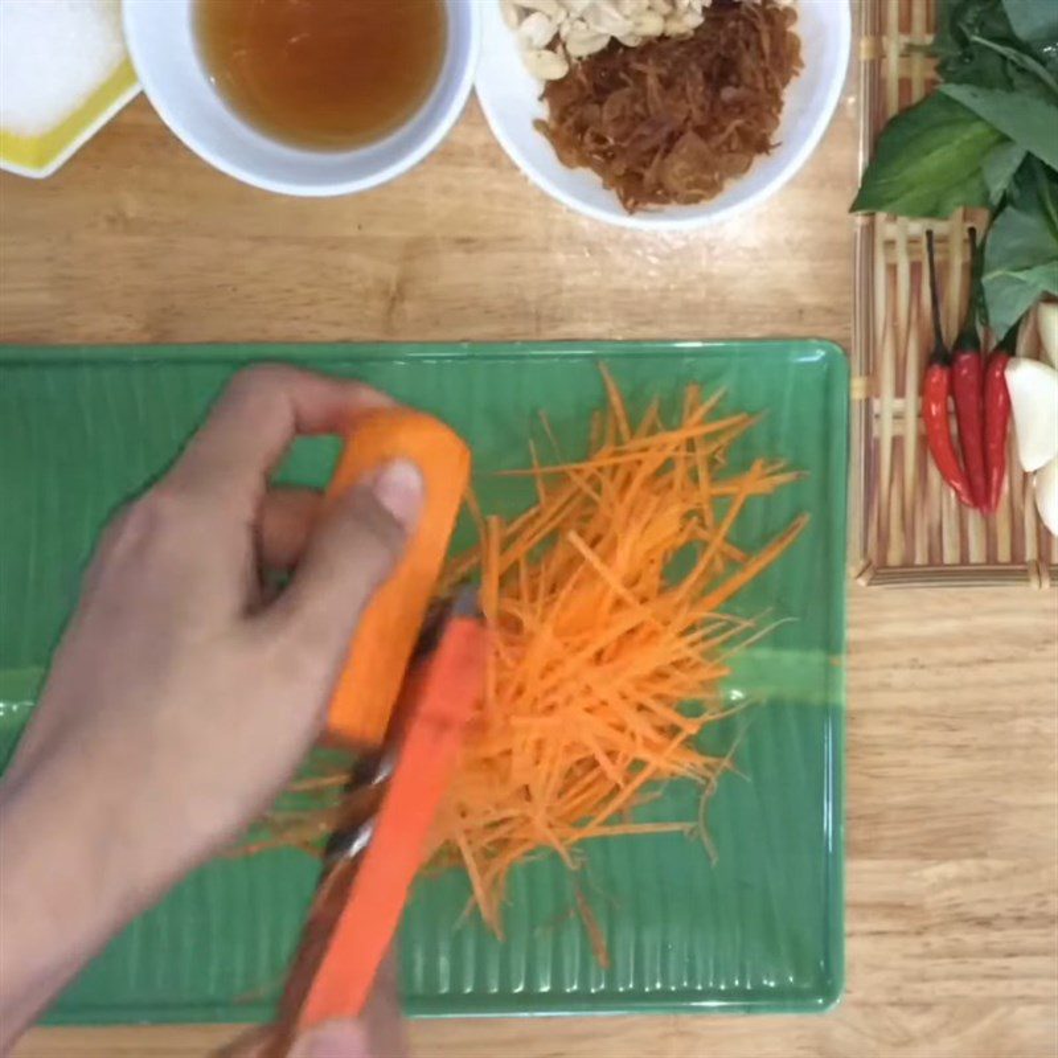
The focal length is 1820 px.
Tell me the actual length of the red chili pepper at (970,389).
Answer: approx. 89 mm
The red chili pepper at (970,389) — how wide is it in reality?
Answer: approx. 10 mm
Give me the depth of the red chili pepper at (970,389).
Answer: approx. 590 mm
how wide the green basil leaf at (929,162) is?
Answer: approx. 34 mm
